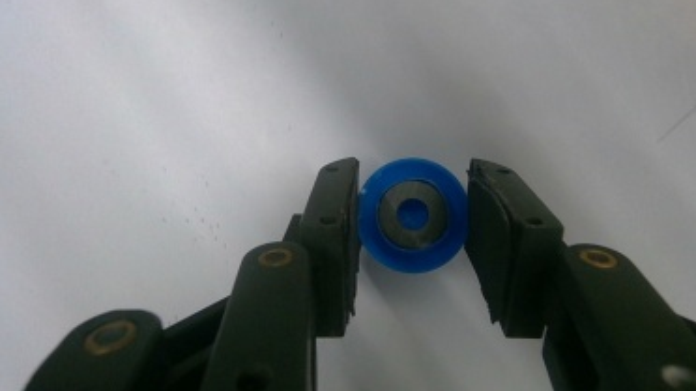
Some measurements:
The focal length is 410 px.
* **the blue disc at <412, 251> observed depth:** 8.8 cm
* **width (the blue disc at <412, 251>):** 2.3 cm
